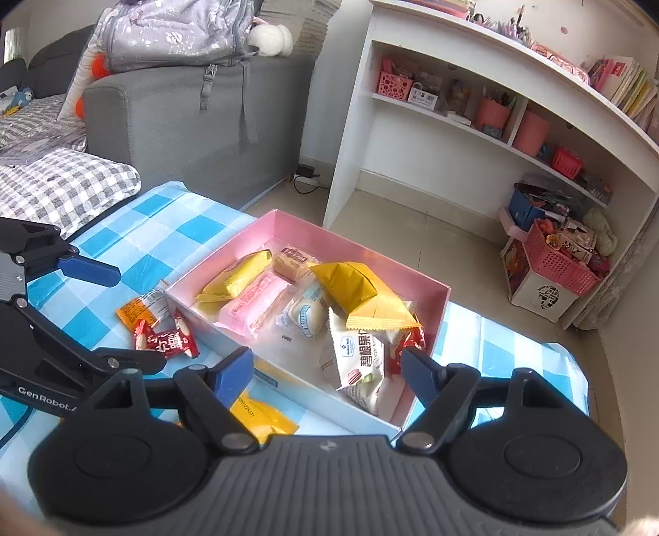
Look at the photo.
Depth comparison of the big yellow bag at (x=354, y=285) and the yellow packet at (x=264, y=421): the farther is the big yellow bag.
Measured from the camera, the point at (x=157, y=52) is 389 mm away.
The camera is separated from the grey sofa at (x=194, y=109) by 524 mm.
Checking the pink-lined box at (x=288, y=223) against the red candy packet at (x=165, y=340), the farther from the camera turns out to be the pink-lined box.
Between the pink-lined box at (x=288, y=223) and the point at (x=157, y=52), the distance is 443 mm.
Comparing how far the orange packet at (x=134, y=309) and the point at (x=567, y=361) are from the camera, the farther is the point at (x=567, y=361).
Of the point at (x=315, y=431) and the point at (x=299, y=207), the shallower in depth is the point at (x=315, y=431).
